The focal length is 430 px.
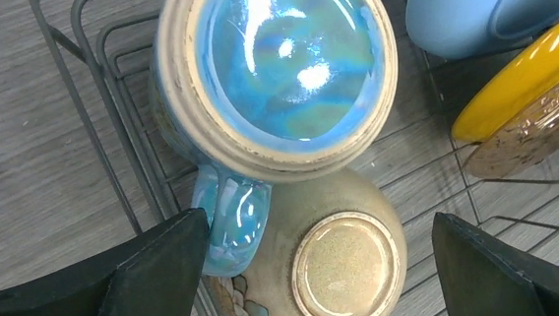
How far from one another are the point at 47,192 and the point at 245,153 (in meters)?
0.16

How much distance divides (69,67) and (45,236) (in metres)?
0.09

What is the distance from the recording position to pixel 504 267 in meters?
0.09

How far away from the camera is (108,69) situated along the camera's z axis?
0.816 feet

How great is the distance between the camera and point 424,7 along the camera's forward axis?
221 mm

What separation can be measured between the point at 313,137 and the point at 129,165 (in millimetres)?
153

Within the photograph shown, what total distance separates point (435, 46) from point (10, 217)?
258mm

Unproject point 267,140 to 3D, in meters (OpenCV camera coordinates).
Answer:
(-0.003, -0.006, 0.135)

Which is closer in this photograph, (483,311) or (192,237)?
(483,311)

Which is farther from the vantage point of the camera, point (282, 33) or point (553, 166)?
point (553, 166)

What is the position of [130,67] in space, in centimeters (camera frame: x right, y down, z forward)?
(-8.5, -5.2, 25.7)

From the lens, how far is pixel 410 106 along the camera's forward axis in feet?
1.02

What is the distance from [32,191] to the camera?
0.24 m

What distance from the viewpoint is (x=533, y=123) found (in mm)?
227

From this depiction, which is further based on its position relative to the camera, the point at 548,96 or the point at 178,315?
the point at 548,96

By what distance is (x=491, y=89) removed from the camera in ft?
0.74

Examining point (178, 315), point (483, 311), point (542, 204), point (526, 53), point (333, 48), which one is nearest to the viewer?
point (483, 311)

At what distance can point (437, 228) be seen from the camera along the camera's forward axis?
0.443 feet

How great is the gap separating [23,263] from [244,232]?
152 mm

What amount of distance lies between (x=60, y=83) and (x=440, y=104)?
25.5 cm

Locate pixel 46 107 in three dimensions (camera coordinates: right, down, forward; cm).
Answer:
(-12.5, -2.7, 24.4)

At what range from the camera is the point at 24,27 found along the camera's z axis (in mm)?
242

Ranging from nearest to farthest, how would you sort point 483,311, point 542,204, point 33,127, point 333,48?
1. point 483,311
2. point 333,48
3. point 33,127
4. point 542,204
